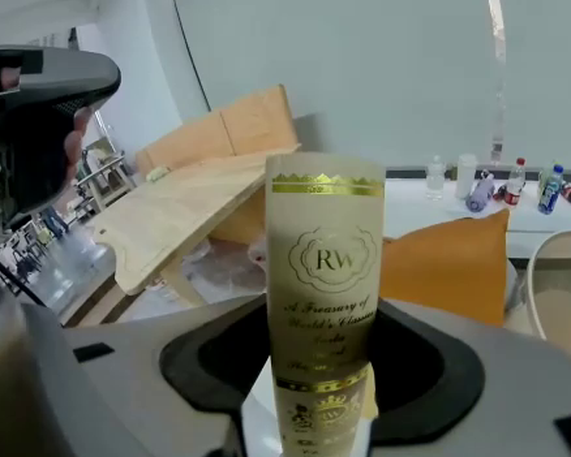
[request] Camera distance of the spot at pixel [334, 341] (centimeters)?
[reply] I'd say 8.2 cm.
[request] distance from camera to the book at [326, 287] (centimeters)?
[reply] About 7.7 cm from the camera.
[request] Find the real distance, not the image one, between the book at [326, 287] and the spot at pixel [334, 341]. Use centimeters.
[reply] They're about 2.9 cm apart.
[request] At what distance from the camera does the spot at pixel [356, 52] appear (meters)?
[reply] The spot at pixel [356, 52] sits about 0.605 m away.
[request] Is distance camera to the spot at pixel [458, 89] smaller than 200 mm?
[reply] no
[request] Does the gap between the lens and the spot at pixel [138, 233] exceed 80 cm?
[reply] no
